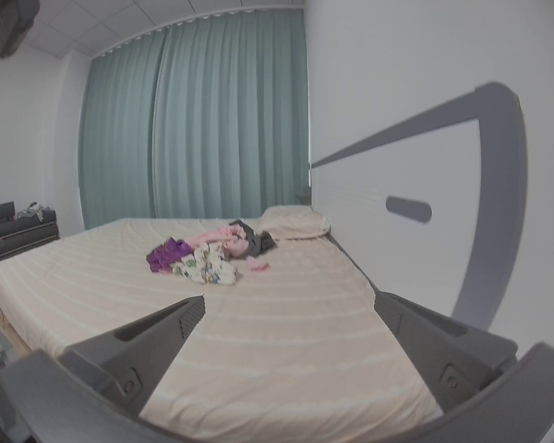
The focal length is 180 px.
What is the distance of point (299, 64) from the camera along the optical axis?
59.38 inches

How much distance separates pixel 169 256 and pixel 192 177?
1367 millimetres

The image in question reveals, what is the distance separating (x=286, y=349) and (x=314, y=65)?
1.75 m

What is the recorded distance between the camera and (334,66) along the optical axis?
706mm

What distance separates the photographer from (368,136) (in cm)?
46.9

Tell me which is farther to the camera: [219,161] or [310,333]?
[219,161]

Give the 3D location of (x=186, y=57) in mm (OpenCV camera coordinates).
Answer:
(-1079, -1869, 1475)

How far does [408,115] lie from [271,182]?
161.6 centimetres

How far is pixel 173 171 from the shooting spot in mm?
1773

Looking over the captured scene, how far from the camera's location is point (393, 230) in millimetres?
387

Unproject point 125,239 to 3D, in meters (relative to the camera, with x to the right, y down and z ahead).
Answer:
(-0.975, 0.134, 0.968)

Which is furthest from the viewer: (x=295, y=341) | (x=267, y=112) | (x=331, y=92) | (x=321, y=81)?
(x=267, y=112)

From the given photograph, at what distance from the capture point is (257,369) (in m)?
0.29

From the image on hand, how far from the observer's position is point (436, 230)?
0.812 feet

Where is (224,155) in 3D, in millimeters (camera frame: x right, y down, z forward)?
(-538, -673, 1742)

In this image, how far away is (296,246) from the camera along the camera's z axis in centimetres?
89.8

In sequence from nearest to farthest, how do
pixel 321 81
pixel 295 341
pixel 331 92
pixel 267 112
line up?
pixel 295 341 → pixel 331 92 → pixel 321 81 → pixel 267 112

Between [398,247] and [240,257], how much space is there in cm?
59.1

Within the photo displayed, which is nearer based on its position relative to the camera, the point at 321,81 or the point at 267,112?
the point at 321,81

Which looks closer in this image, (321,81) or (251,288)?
(251,288)

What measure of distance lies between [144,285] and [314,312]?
565 mm

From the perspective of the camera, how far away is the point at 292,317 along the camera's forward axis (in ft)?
1.41

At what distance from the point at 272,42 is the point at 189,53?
988 millimetres
